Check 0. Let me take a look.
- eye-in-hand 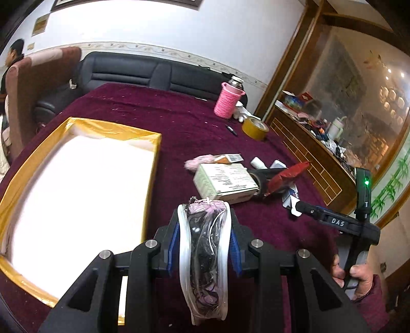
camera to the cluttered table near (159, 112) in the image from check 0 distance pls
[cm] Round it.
It's about 48 cm away.

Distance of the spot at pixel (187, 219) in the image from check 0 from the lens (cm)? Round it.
Approximately 10 cm.

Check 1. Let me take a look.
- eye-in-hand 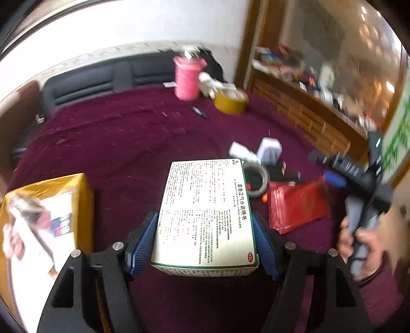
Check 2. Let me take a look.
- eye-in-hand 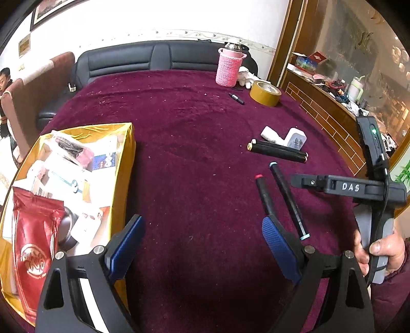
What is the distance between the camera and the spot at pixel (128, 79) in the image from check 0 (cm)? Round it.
116 cm from the camera.

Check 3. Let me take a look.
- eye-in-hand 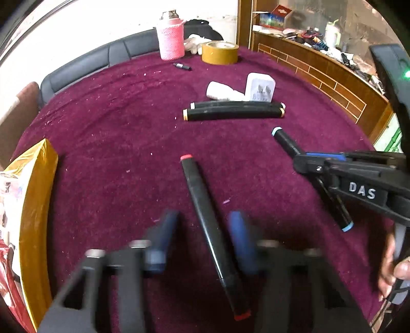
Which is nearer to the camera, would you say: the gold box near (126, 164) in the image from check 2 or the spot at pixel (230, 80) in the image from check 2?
Going with the gold box near (126, 164) in the image from check 2.

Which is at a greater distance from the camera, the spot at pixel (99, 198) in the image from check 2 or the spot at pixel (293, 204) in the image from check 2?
The more distant is the spot at pixel (293, 204) in the image from check 2.

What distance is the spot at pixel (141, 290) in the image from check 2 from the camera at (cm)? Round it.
The camera is 12 cm from the spot at pixel (141, 290) in the image from check 2.

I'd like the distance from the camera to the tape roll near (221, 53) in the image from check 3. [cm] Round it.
The depth is 33 cm.

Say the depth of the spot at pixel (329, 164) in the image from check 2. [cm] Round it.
Looks like 33 cm.

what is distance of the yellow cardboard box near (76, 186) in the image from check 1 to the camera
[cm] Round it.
The camera is 16 cm from the yellow cardboard box near (76, 186) in the image from check 1.

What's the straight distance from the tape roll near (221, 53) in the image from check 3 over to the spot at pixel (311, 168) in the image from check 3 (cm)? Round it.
Roughly 38 cm.

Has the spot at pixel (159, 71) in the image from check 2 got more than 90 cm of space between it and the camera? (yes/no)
no

